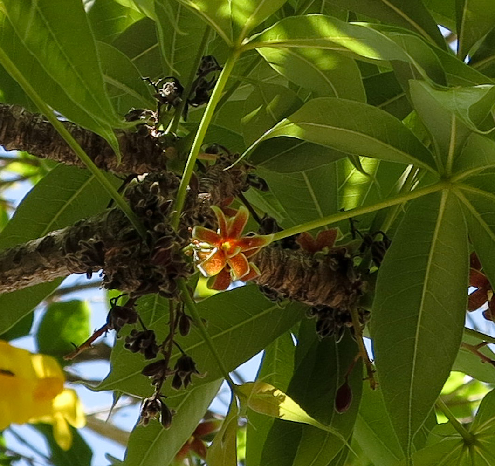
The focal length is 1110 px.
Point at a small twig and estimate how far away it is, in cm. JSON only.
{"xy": [363, 348], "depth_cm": 40.4}
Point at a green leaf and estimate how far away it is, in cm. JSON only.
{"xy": [420, 310], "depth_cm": 39.1}
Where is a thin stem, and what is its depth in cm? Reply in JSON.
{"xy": [201, 135], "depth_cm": 36.0}
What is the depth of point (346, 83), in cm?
37.5
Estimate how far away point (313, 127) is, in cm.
35.8
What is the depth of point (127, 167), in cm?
40.2
